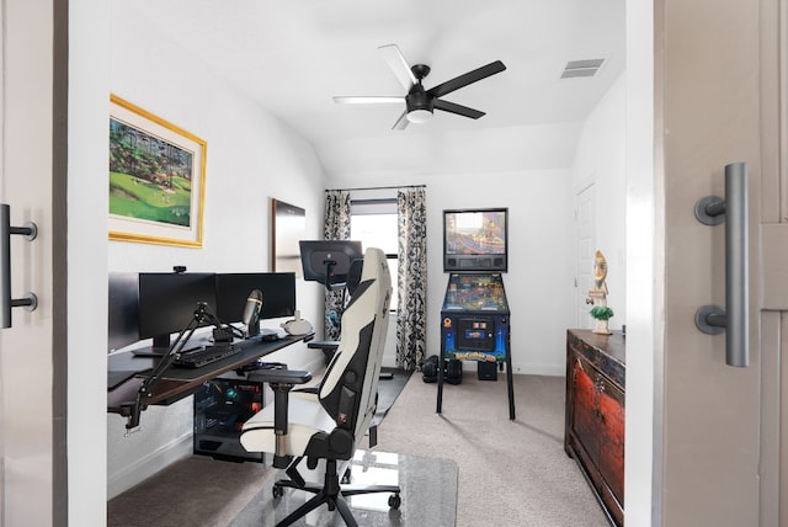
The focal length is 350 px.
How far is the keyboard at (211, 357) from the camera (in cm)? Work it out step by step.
Edge pixels: (173, 366), (239, 346)
Actual span across the line of sight ~ 37.1 cm
Span in the image = sqrt((239 - 173)**2 + (366 - 346)**2) = 69 px
Distance = focal length * actual span / span in the image = 350 * 37.1 / 69 = 188.2 cm
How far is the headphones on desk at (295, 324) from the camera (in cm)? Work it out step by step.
Edge pixels: (294, 312), (313, 332)
Actual span across the line of sight ~ 20.2 cm
Span in the image = sqrt((313 - 294)**2 + (332 - 312)**2) = 28 px
Distance = focal length * actual span / span in the image = 350 * 20.2 / 28 = 252.5 cm
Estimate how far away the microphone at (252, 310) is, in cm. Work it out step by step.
Edge pixels: (254, 289), (250, 337)
Actual span across the line of sight ~ 26.1 cm
Span in the image = sqrt((254 - 250)**2 + (337 - 289)**2) = 48 px
Distance = focal length * actual span / span in the image = 350 * 26.1 / 48 = 190.3 cm
